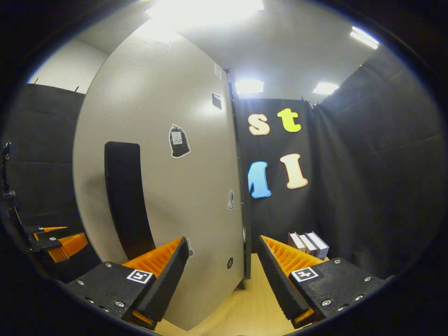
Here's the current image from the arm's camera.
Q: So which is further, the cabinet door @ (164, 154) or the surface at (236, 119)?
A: The surface at (236, 119) is more distant.
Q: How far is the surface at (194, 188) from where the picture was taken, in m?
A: About 0.229 m from the camera.
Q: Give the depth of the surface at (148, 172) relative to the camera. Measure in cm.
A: 15.2 cm or so.
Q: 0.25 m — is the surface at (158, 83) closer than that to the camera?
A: yes
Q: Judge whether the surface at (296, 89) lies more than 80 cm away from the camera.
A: yes
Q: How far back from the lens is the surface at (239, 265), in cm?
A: About 36.0 cm.
